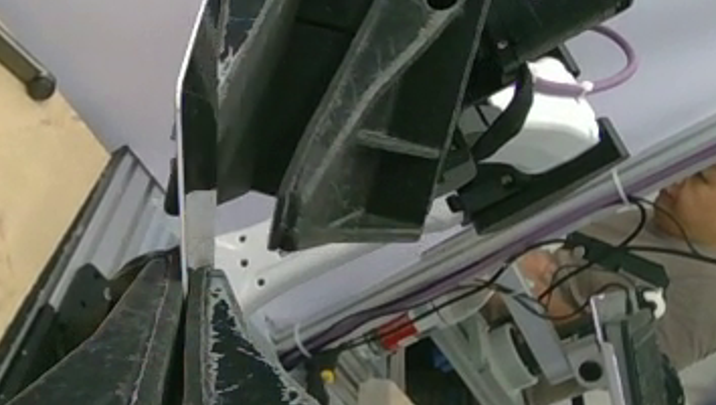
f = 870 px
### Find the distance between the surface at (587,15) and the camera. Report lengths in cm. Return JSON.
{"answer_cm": 31.3}

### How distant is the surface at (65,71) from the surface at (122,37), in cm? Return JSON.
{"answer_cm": 7.8}

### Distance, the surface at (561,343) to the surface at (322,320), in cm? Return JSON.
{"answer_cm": 27.2}

